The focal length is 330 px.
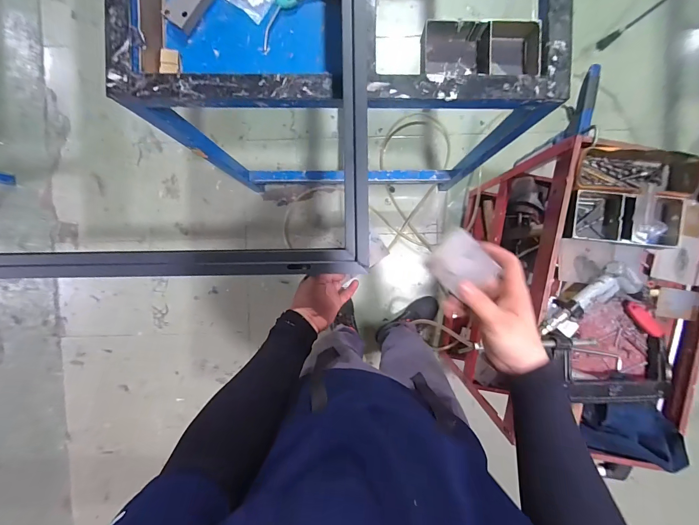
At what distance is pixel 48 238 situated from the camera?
1477 mm

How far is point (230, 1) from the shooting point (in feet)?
2.237

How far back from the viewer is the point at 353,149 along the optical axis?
1.536ft

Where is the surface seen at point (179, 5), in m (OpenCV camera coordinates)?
(-0.330, -0.501, 0.660)

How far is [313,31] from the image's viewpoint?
67.6cm

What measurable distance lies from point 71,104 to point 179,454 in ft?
5.636

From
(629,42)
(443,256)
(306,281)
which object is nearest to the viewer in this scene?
(443,256)

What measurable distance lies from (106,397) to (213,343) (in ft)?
1.645

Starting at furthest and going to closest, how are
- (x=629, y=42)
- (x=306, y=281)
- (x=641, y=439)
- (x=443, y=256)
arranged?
(x=629, y=42) → (x=641, y=439) → (x=306, y=281) → (x=443, y=256)

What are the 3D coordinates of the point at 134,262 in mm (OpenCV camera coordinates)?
(-343, 1, 537)

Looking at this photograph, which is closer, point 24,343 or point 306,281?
point 306,281

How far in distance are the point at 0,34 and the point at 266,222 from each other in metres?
1.386

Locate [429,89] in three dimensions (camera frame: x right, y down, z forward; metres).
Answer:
(0.139, -0.299, 0.572)

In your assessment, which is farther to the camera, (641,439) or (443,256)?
(641,439)

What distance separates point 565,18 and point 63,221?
6.053ft

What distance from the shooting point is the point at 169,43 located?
2.280ft

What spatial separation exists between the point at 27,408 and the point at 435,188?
2.102 m

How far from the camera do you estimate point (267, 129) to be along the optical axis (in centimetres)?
141.3

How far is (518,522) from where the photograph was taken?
0.253 m

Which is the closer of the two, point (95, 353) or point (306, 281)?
point (306, 281)

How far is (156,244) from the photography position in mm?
1437

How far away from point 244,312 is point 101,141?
0.943 metres

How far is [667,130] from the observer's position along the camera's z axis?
1479 mm
